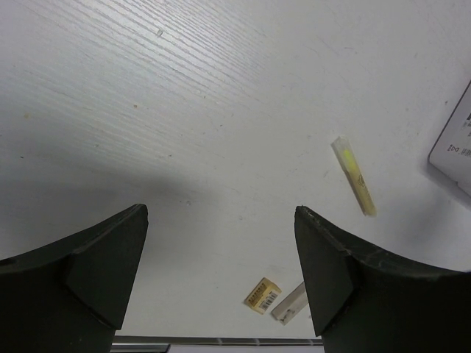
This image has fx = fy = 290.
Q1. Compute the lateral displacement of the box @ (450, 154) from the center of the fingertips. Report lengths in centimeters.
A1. Right by 26.7 cm.

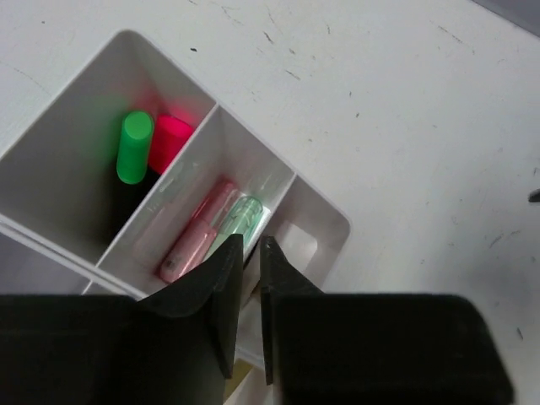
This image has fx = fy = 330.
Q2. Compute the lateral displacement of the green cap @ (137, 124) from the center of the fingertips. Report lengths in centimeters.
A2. Left by 6.0 cm.

